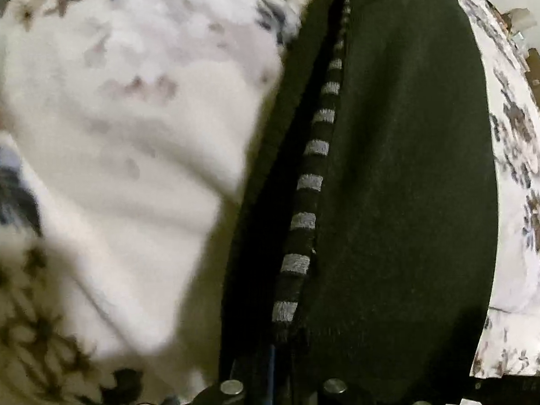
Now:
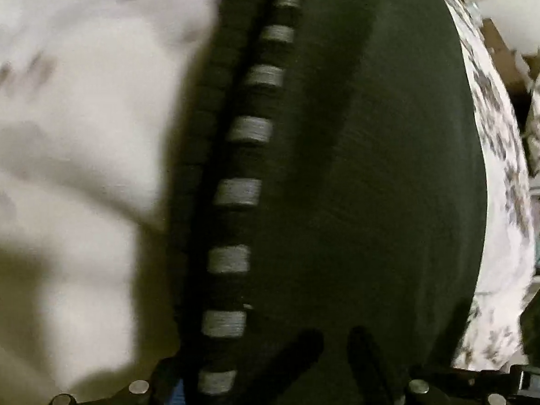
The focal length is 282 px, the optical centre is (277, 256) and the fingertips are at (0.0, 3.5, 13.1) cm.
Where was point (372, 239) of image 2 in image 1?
[397, 237]
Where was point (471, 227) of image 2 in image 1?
[479, 240]
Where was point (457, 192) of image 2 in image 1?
[469, 208]
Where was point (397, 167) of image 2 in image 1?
[422, 182]
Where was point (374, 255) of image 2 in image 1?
[397, 251]
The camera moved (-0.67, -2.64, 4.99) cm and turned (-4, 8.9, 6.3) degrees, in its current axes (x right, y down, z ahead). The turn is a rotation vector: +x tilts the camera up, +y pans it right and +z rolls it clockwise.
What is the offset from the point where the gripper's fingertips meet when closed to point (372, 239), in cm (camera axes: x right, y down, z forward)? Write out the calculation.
Match in image 1: (397, 237)
Lens distortion: too large to triangulate
Estimated depth ≈ 12.7 cm
Right of the camera ≈ 4.5 cm
Down from the camera ≈ -0.8 cm
From the fingertips = (right, down, depth) - fingertips = (4.5, -0.8, 12.7) - (0.0, 3.5, 13.1) = (4.5, -4.3, -0.4) cm
Between the fingers? no
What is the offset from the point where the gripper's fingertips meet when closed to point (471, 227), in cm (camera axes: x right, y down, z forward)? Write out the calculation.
Match in image 1: (479, 240)
Lens distortion: too large to triangulate
Estimated depth ≈ 18.9 cm
Right of the camera ≈ 15.7 cm
Down from the camera ≈ -2.3 cm
From the fingertips = (right, down, depth) - fingertips = (15.7, -2.3, 18.9) - (0.0, 3.5, 13.1) = (15.7, -5.8, 5.8) cm
Between the fingers? no
